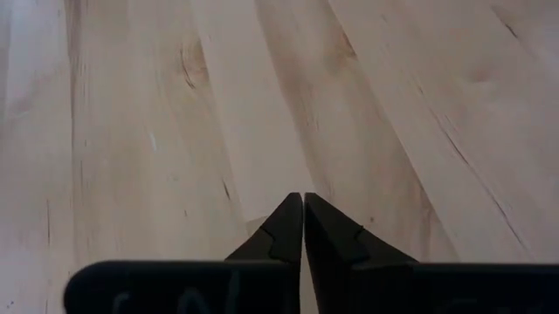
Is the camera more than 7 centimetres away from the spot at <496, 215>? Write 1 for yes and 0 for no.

1

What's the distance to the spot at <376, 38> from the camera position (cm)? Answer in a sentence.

It's roughly 17.7 centimetres from the lens.

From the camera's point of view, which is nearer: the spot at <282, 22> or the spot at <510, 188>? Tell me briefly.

The spot at <510, 188>, by the look of it.

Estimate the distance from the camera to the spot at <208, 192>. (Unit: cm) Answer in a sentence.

It's 15.1 centimetres away.

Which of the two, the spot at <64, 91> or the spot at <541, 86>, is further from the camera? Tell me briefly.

the spot at <64, 91>

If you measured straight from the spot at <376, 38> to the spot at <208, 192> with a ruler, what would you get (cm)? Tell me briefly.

13.9 centimetres

